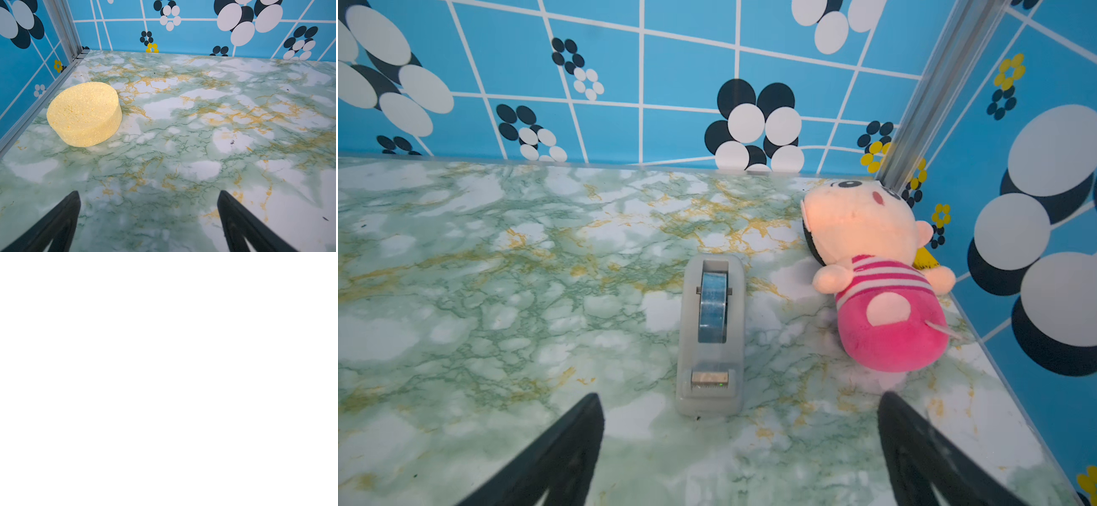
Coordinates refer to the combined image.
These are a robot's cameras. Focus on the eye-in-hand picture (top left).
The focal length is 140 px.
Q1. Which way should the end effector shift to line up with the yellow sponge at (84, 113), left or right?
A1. Left

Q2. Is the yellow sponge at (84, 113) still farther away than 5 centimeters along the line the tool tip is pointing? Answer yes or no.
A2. Yes

